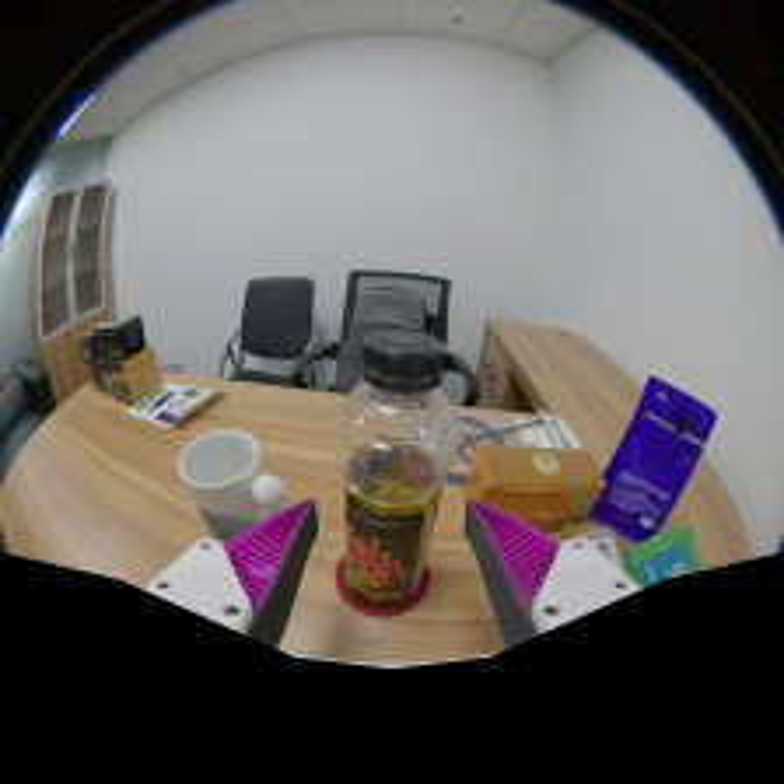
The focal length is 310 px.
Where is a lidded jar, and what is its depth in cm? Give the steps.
Location: (393, 477)
Opposite edges: (344, 465), (449, 465)
Span in the image = 449 − 344 = 105 px
Actual span ≈ 5.3 cm
Distance from the camera = focal length × actual span / span in the image = 310 × 5.3 / 105 = 15.6 cm
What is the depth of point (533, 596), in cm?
6.9
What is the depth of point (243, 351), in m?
1.44
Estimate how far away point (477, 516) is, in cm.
12.8
